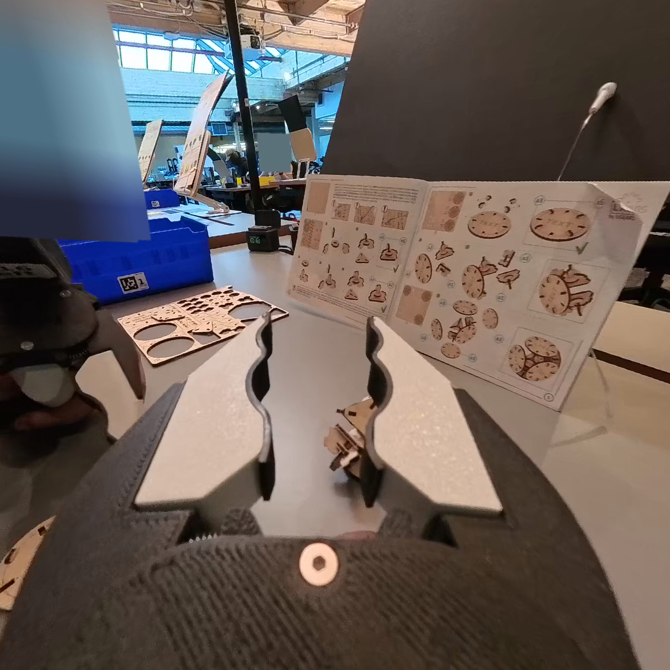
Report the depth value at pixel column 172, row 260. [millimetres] ~539 millimeters.
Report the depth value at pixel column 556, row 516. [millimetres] ~61 millimeters.
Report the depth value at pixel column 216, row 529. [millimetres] ~64 millimeters.
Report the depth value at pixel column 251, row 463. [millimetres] ~68 millimeters.
